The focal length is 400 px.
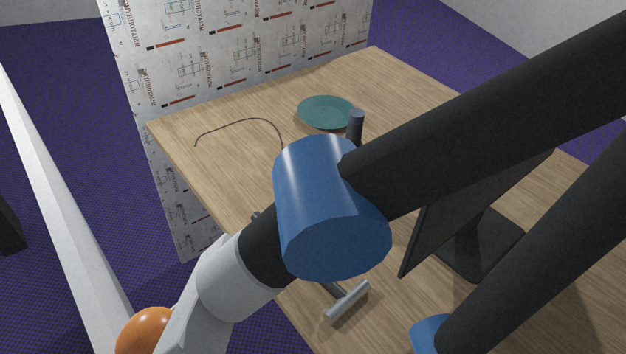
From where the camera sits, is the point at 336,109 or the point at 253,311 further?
the point at 336,109

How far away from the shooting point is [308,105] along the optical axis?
1249 millimetres

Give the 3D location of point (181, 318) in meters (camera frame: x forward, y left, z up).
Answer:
(0.314, 0.104, -0.112)

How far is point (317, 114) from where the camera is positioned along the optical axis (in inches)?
48.34

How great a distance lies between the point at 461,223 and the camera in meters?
0.763

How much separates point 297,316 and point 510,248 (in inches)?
19.45

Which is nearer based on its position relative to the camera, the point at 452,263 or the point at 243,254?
the point at 243,254

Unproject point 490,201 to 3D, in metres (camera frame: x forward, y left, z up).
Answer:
(0.824, -0.366, -0.051)

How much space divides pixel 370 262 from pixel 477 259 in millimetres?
662

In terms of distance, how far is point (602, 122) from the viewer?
0.786ft

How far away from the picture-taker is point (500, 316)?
0.427 meters

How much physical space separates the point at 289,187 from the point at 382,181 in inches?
2.53

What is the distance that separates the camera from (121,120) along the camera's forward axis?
2.440 meters

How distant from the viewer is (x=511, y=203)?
99.8 cm

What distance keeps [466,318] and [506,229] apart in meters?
0.531

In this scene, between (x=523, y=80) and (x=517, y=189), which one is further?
(x=517, y=189)

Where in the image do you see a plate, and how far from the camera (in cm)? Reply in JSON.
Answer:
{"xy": [325, 111], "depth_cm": 124.1}

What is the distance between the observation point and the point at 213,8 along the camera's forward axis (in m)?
1.149
